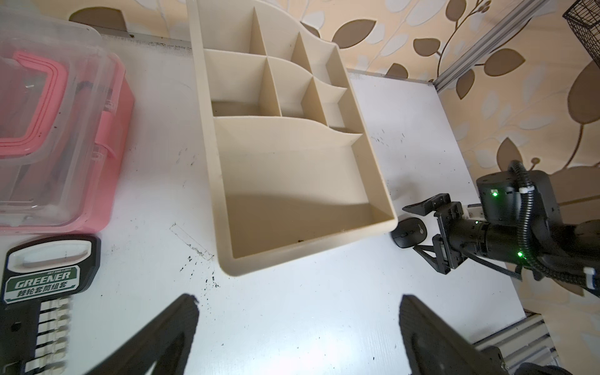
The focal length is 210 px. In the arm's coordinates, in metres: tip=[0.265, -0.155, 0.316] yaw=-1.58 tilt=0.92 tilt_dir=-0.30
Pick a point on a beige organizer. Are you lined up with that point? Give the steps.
Beige organizer: at (298, 192)
Spot straight below the gripper: (238, 288)
Offset right in the picture: about 0.025 m
Offset up in the picture: about 0.080 m
Picture right, in the arm's axes = (cos(yaw), sin(yaw)) = (cos(-1.58), sin(-1.58)) = (-0.009, -1.000)
Picture up, in the arm's axes = (-sin(yaw), cos(yaw)) = (1.000, -0.009)
Move = offset right * picture right + offset up * picture up = 0.025 * (-0.009, -1.000) + 0.080 * (1.000, -0.009) = (0.080, -0.026) m
Target = tip + move = (0.265, -0.155) + (0.080, -0.026) = (0.345, -0.181) m
Distance to move = sqrt(0.080^2 + (-0.026)^2) = 0.084 m
Lined up (within 0.02 m)? 0.084 >= 0.02, so no
